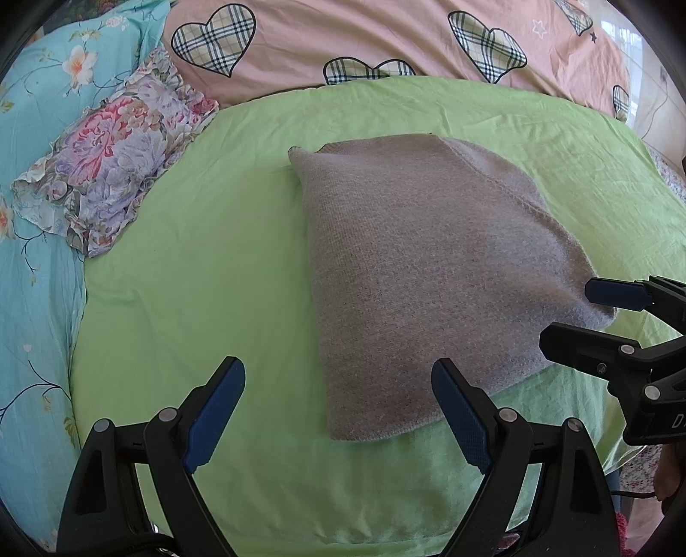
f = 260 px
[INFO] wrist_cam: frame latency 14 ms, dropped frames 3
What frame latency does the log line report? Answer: The log line reports a frame latency of 14 ms.
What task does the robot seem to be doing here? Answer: It seems to be folding a piece of clothing on a bed.
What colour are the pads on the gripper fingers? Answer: Dark blue.
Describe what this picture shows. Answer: A partly folded knitted garment lies on a green sheet, with black gripper jaws around it and patterned fabrics along the far edge and left side.
Taking 20 cm as the threshold, is the grey knitted sweater located at 428,266 beyond it from the camera? Answer yes or no. Answer: No.
